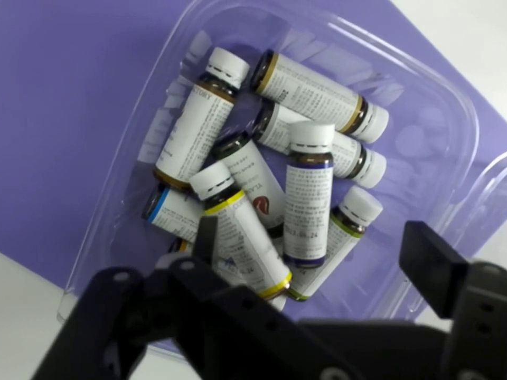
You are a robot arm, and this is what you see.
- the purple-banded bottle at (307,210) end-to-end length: 8 cm
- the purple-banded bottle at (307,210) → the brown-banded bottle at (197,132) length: 7 cm
